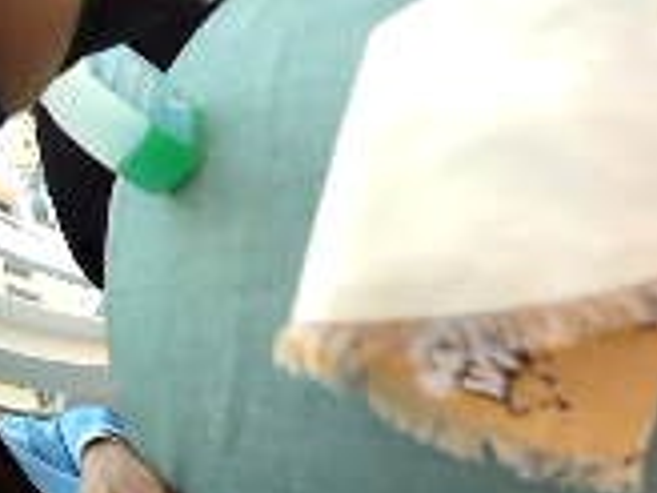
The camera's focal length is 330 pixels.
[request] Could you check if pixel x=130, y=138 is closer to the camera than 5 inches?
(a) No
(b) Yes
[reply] a
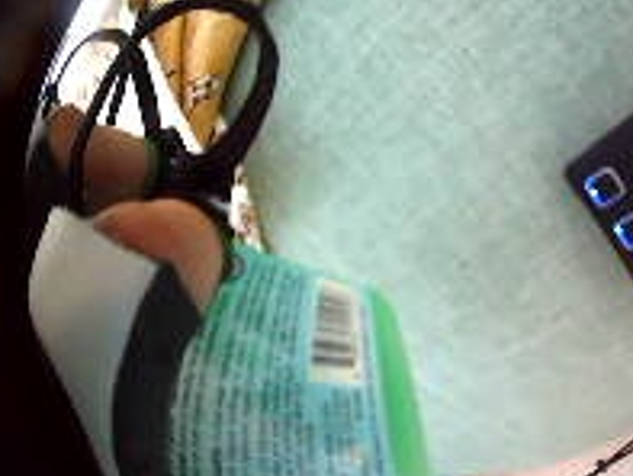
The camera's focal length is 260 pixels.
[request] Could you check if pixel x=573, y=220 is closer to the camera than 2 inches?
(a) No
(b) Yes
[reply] a
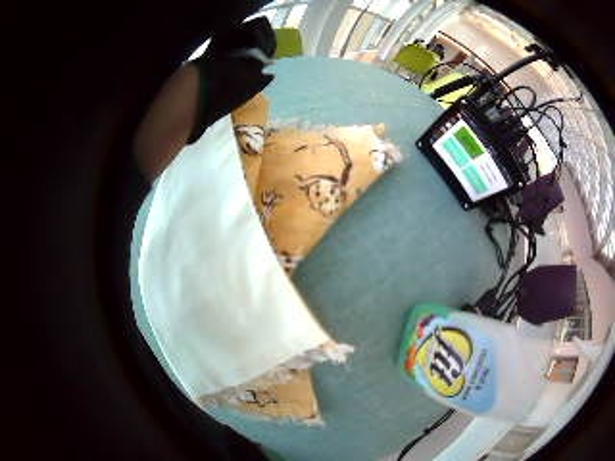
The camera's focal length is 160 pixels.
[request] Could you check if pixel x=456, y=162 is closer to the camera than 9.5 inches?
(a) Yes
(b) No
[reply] a
